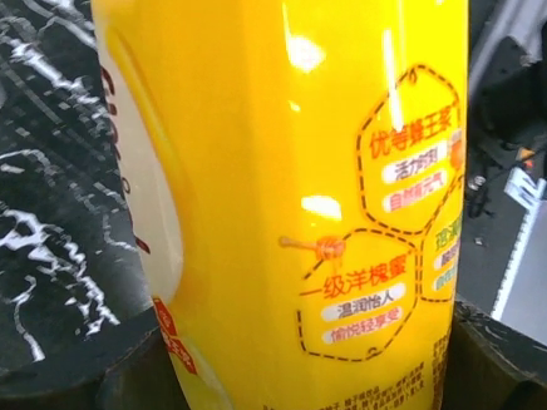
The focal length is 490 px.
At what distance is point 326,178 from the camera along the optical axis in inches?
2.45

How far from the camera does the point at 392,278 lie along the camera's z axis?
0.070m

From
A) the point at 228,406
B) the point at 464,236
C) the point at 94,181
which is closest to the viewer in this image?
the point at 228,406

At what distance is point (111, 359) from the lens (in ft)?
0.267

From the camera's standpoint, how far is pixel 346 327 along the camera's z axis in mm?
71

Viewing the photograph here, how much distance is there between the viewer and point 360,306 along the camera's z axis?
0.231ft

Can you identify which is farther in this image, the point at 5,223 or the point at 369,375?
the point at 5,223

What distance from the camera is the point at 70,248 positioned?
0.310m

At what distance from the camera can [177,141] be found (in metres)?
0.066

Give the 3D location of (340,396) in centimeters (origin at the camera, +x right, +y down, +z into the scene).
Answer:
(1.1, 3.1, 7.7)

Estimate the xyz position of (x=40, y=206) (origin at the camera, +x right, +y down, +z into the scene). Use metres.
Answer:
(-0.140, 0.001, 0.310)

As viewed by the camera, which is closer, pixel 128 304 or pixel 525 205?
pixel 128 304

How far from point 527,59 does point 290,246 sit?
53.1 cm

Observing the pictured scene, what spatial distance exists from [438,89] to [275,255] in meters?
0.031

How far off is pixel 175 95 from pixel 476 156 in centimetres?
42.6

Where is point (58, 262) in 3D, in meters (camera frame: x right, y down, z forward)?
(-0.128, 0.035, 0.305)

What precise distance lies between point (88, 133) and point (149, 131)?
0.932 feet

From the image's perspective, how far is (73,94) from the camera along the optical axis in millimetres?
334

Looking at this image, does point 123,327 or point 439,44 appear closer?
point 439,44

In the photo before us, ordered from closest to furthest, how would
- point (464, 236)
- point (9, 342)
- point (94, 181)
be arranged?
point (9, 342) → point (94, 181) → point (464, 236)

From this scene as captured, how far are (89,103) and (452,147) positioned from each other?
1.014 feet

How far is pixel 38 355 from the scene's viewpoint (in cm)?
28.9

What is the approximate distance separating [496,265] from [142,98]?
1.400 ft
